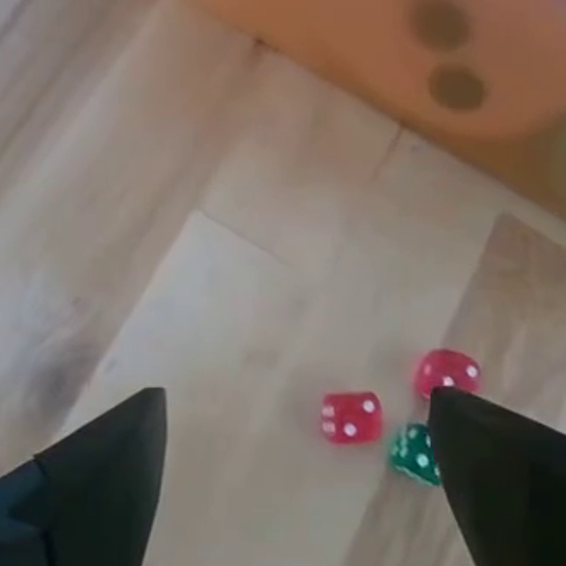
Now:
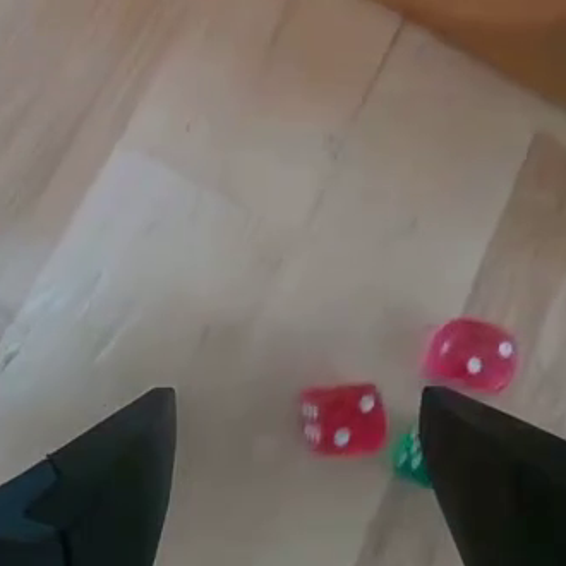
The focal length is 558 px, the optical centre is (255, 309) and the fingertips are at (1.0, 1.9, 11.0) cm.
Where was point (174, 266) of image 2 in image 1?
[229, 302]
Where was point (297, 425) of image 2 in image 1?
[317, 421]
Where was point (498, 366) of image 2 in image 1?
[466, 383]
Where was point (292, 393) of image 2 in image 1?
[313, 397]
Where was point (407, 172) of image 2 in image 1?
[401, 239]
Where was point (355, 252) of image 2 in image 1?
[361, 297]
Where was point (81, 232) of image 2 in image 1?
[165, 275]
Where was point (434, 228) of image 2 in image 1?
[421, 282]
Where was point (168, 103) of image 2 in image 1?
[231, 184]
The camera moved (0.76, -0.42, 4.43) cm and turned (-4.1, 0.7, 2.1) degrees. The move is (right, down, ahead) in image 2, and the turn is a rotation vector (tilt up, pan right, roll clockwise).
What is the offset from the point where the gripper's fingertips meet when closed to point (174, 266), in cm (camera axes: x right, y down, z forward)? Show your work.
Same point in image 1: (229, 302)
Lens distortion: small
With the camera's turn undone = (229, 302) rotated by (4.1, -0.7, -2.1) degrees = (221, 263)
Disparity in x = 221 - 174 = 47 px
Pixels from centre = 221 - 255 = -34 px
Depth = (focal length * move right - pixels from centre * move ahead) / disparity = (558 * 0.76 - (-34) * 4.43) / 47 = (424.08 - (-150.62)) / 47 = 574.7 / 47 = 12.2 cm
Right of the camera = (x - centre x) * depth / focal length = (174 - 255) * 12.2 / 558 = -1.8 cm
Down from the camera = (y - centre y) * depth / focal length = (266 - 309) * 12.2 / 558 = -0.9 cm
Offset = (right, down, depth) - fingertips = (-1.8, -0.9, 12.2) - (1.0, 1.9, 11.0) = (-2.8, -2.8, 1.2) cm
Between the fingers? no
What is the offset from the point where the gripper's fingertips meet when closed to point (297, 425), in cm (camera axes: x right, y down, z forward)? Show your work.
Same point in image 1: (317, 421)
Lens distortion: small
With the camera's turn undone = (317, 421) rotated by (4.1, -0.7, -2.1) degrees = (313, 378)
Disparity in y = 378 - 425 = -47 px
Pixels from centre = 378 - 309 = 69 px
Depth = (focal length * move down - pixels from centre * move ahead) / disparity = (558 * (-0.42) - 69 * 4.43) / (-47) = (-234.36 - 305.67) / (-47) = -540.03 / (-47) = 11.5 cm
Right of the camera = (x - centre x) * depth / focal length = (297 - 255) * 11.5 / 558 = 0.9 cm
Down from the camera = (y - centre y) * depth / focal length = (425 - 309) * 11.5 / 558 = 2.4 cm
Offset = (right, down, depth) - fingertips = (0.9, 2.4, 11.5) - (1.0, 1.9, 11.0) = (-0.1, 0.5, 0.5) cm
Between the fingers? yes
